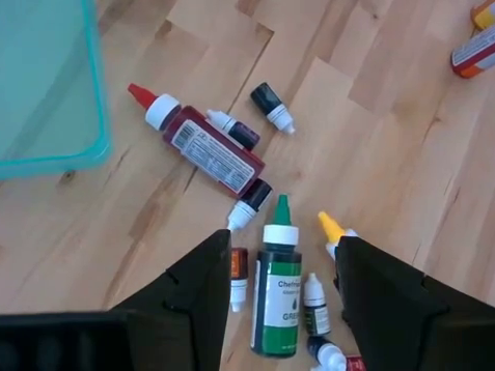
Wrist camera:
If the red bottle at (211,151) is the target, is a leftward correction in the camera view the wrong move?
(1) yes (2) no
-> 2
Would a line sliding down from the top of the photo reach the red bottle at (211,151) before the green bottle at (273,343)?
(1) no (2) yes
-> 2
